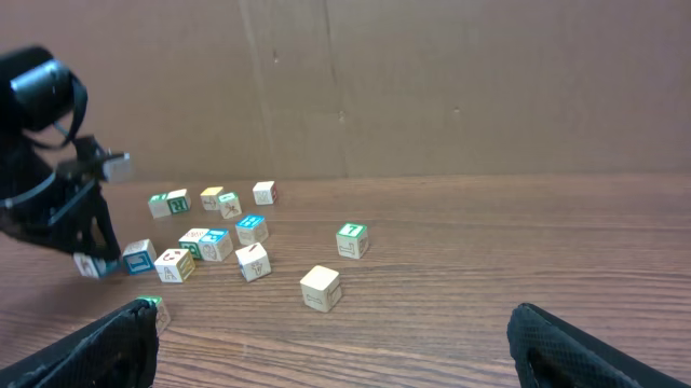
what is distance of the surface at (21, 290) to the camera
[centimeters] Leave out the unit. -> 45
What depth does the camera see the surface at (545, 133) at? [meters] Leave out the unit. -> 0.54
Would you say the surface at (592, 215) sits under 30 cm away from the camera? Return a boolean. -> False
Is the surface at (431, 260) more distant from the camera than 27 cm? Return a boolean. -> True
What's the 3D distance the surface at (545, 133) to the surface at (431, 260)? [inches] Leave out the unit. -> 12
